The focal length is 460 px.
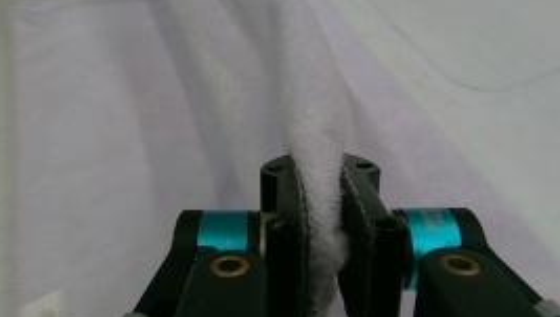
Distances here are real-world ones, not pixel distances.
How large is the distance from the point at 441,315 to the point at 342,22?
246 millimetres

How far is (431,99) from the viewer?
23.5 cm

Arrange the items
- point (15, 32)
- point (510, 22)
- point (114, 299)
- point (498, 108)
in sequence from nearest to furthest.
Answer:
point (114, 299), point (498, 108), point (510, 22), point (15, 32)

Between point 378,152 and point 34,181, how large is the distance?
7.36 inches

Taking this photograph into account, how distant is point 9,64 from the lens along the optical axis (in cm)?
32.4

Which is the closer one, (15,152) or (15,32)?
(15,152)

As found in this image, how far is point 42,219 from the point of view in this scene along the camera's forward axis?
23.2 cm

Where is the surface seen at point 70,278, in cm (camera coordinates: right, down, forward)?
(-9.8, 5.6, 20.8)

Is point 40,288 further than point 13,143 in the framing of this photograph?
No

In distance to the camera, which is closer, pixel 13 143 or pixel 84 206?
pixel 84 206

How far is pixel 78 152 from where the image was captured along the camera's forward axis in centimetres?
25.7

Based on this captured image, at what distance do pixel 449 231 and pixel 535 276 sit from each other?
4.62 inches

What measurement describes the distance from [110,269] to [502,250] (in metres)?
0.17

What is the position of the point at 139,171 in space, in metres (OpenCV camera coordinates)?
(-0.075, 0.007, 0.240)

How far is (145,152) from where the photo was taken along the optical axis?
0.813 ft

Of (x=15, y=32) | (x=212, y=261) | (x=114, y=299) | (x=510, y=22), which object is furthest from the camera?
(x=15, y=32)

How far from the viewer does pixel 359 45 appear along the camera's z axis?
0.27 m

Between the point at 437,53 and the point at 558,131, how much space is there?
74mm

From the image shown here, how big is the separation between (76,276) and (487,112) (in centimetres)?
21.1

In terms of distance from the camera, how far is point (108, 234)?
0.22 metres

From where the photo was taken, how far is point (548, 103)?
0.22 metres

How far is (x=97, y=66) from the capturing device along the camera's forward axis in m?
0.30

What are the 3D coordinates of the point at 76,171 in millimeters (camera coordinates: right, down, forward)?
(-112, 7, 248)
